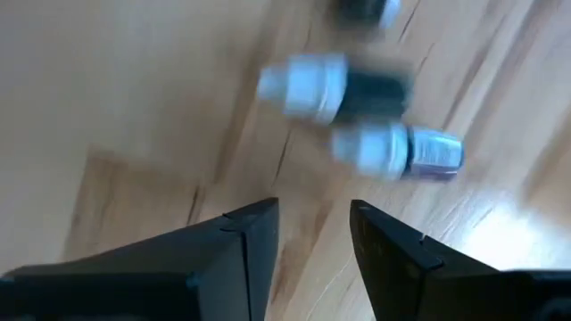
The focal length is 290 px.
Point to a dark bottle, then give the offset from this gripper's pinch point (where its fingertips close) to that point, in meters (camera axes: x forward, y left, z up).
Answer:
(343, 85), offset (-0.022, -0.005, 0.042)

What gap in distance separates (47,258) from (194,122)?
0.07 metres

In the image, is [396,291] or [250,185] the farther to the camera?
[250,185]

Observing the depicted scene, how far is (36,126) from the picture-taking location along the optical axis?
0.08 m

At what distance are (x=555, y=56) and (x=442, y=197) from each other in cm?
7.5

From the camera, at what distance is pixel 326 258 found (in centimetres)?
12.2

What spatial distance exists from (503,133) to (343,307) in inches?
4.13

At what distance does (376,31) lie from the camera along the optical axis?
10.0 cm

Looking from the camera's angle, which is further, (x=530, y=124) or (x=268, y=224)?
(x=530, y=124)

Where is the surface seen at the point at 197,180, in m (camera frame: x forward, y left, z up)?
(0.100, 0.032, -0.006)

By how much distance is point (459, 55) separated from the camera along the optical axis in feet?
0.36

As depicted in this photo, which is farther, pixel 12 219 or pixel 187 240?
pixel 12 219

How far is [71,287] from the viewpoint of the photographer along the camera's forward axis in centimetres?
3.5

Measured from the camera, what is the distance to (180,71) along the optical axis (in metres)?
0.09

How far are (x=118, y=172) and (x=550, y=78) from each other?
0.17 meters

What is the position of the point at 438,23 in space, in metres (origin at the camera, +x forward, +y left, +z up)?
(0.105, -0.054, 0.051)

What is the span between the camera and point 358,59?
101mm

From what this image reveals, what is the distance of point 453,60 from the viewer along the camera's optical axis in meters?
0.11
